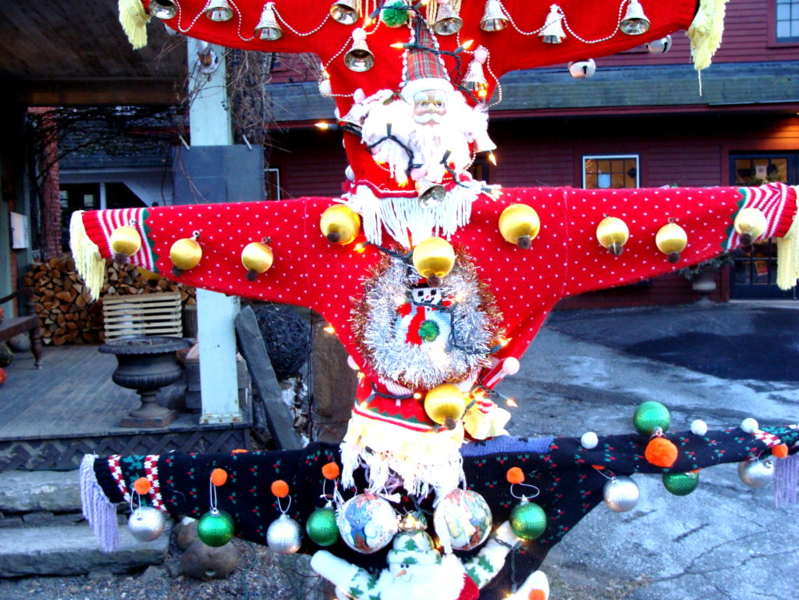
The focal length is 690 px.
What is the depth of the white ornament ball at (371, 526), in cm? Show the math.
Edges: (336, 521), (399, 521)
Physical size ≈ 18.4 cm
Apparent size = 399 − 336 = 63 px
Depth = focal length × physical size ÷ apparent size = 690 × 18.4 ÷ 63 = 201.5 cm
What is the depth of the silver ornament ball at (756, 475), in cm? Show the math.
Edges: (738, 471), (774, 471)
Physical size ≈ 11.1 cm
Apparent size = 774 − 738 = 36 px
Depth = focal length × physical size ÷ apparent size = 690 × 11.1 ÷ 36 = 212.8 cm
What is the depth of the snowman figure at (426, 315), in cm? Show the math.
Edges: (421, 285), (421, 345)
Physical size ≈ 18.0 cm
Apparent size = 345 − 285 = 60 px
Depth = focal length × physical size ÷ apparent size = 690 × 18.0 ÷ 60 = 207.0 cm
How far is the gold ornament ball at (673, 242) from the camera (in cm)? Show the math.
Edges: (657, 232), (679, 257)
Physical size ≈ 9.6 cm
Apparent size = √((679 − 657)² + (257 − 232)²) = 33 px
Depth = focal length × physical size ÷ apparent size = 690 × 9.6 ÷ 33 = 200.7 cm
